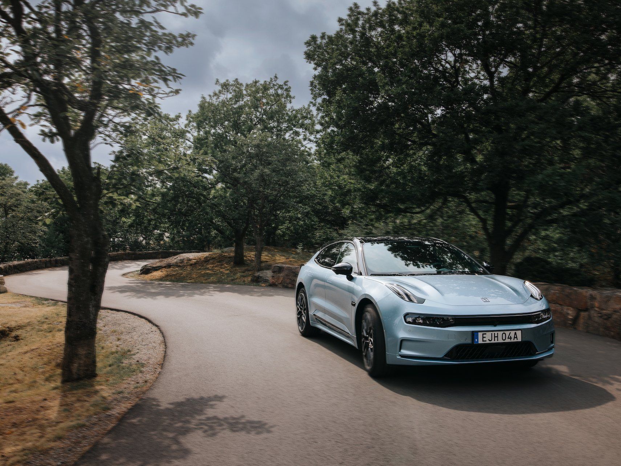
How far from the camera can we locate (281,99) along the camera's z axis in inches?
1083

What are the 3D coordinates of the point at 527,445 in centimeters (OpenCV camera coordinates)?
(161, 157, 387)

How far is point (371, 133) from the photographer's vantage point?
14730 millimetres

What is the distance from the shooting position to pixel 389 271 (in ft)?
22.0

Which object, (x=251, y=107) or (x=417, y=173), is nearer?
(x=417, y=173)

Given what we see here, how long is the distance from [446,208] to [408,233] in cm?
129

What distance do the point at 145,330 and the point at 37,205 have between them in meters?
36.2

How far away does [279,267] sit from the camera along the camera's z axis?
19.3m

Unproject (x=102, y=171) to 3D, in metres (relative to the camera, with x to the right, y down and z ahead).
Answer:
(-3.13, -0.93, 8.01)

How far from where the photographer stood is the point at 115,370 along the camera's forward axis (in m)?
6.74

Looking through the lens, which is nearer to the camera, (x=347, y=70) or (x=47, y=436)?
(x=47, y=436)

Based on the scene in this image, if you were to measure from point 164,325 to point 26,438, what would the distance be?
5.88m

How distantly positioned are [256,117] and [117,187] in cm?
1997

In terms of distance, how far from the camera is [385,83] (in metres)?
13.3

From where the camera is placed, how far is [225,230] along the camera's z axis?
27565 millimetres

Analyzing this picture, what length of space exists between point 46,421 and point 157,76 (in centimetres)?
406

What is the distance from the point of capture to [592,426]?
14.0 feet

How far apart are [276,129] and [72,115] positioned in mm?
19628

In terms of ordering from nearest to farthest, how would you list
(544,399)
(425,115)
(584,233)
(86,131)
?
(544,399), (86,131), (584,233), (425,115)

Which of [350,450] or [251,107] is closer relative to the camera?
[350,450]

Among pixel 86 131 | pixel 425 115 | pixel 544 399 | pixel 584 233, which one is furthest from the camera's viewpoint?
pixel 425 115

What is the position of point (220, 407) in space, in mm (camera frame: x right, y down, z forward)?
(-843, 1647, 4984)

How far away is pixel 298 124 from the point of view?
2747 centimetres
